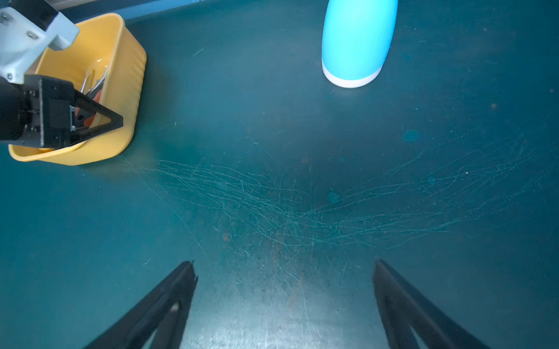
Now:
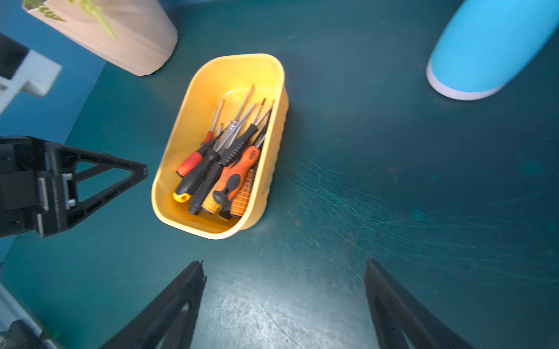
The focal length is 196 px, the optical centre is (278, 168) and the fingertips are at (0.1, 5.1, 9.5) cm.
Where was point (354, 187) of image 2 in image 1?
[275, 185]
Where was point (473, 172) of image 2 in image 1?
[370, 147]
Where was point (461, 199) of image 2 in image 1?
[365, 173]
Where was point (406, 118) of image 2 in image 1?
[312, 110]
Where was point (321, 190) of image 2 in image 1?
[245, 196]
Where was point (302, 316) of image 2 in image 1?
[240, 338]
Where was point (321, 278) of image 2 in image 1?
[255, 289]
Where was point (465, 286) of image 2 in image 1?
[380, 252]
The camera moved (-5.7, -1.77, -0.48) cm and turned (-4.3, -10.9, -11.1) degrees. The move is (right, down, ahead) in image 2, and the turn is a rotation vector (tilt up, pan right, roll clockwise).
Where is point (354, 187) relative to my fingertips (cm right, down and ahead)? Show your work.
Match in image 1: (275, 185)
Lens distortion: small
With the camera's turn undone = (275, 185) rotated by (4.3, 10.9, 11.1) degrees = (311, 173)
Shift in x = 311 − 354 = -43 px
Pixels from centre = 311 − 278 = 33 px
Depth = (focal length × move right − pixels from centre × move ahead) ÷ shift = (196 × (-5.7) − 33 × (-0.48)) ÷ (-43) = (-1117.2 − (-15.84)) ÷ (-43) = -1101.36 ÷ (-43) = 25.6 cm
Right of the camera ≈ 9.9 cm
Down from the camera ≈ 2.3 cm
From the fingertips = (right, down, depth) − fingertips = (9.9, 2.3, 25.6) − (0.1, 5.1, 9.5) = (9.8, -2.8, 16.1) cm
Between the fingers? no
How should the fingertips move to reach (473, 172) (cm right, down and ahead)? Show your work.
Match in image 1: (370, 147)
Lens distortion: small
With the camera's turn undone = (370, 147) rotated by (4.3, 10.9, 11.1) degrees = (426, 153)
Shift in x = 426 − 473 = -47 px
Pixels from centre = 426 − 278 = 148 px
Depth = (focal length × move right − pixels from centre × move ahead) ÷ shift = (196 × (-5.7) − 148 × (-0.48)) ÷ (-47) = (-1117.2 − (-71.04)) ÷ (-47) = -1046.16 ÷ (-47) = 22.3 cm
Right of the camera = (x − centre x) × depth ÷ focal length = (473 − 278) × 22.3 ÷ 196 = 22.2 cm
Down from the camera = (y − centre y) × depth ÷ focal length = (172 − 168) × 22.3 ÷ 196 = 0.5 cm
From the fingertips = (right, down, depth) − fingertips = (22.2, 0.5, 22.3) − (0.1, 5.1, 9.5) = (22.1, -4.6, 12.8) cm
Between the fingers? no
